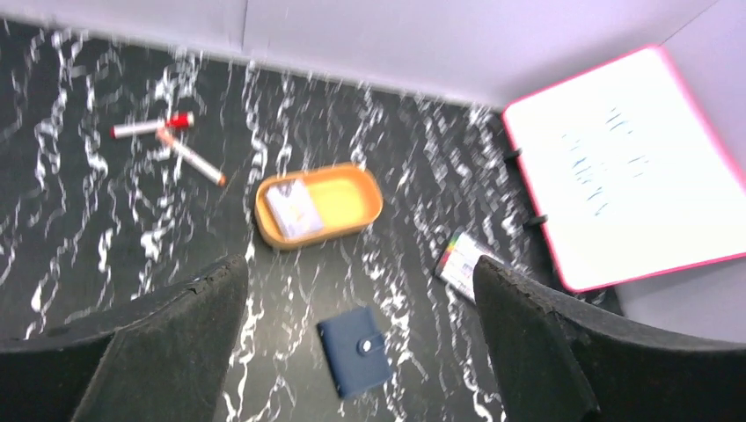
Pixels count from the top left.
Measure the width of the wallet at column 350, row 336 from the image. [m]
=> 0.082
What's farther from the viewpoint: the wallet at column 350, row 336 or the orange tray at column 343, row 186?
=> orange tray
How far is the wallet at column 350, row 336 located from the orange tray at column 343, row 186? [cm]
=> 23.9
